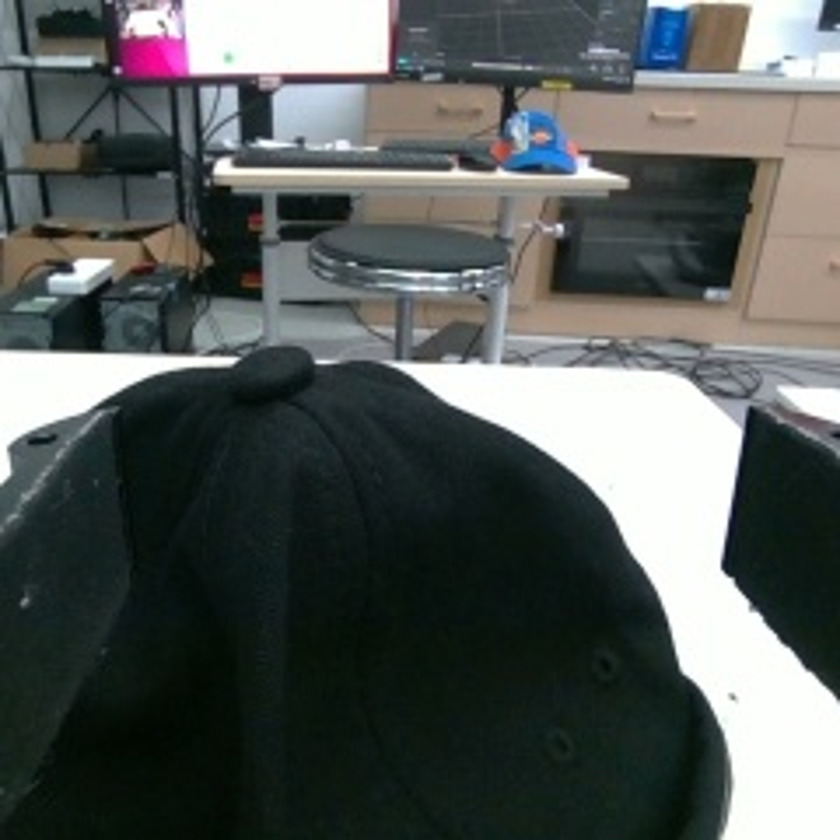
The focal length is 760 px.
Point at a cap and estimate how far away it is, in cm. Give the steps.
Location: (533, 148)
Opposite edges: (502, 139), (576, 145)
Size in the image = sqrt((576 - 502)^2 + (145 - 139)^2) = 74 px
Real size: about 15.5 cm
Depth = focal length * real size / size in the image = 760 * 15.5 / 74 = 159.2 cm
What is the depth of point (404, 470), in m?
0.138
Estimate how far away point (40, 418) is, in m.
0.393
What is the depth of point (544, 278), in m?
2.686
